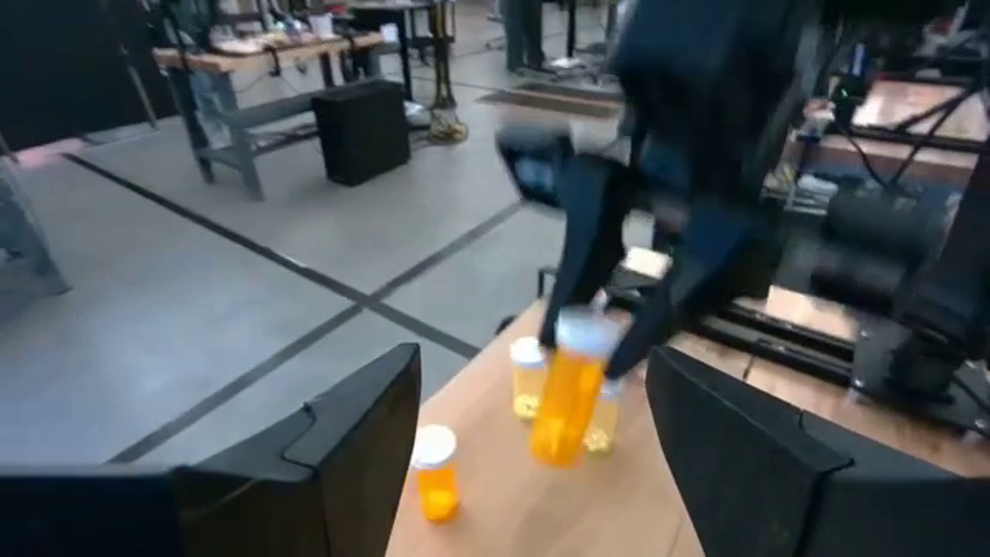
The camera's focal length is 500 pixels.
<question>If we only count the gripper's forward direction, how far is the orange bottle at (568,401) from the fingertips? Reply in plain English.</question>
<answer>The approach-axis offset between the TCP and the orange bottle at (568,401) is 65 mm.</answer>
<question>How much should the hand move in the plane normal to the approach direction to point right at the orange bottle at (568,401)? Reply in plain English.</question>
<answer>Aligning the claw with the orange bottle at (568,401) in gripper coordinates takes 16 mm right and 51 mm down.</answer>
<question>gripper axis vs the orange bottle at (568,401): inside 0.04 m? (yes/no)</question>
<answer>No</answer>
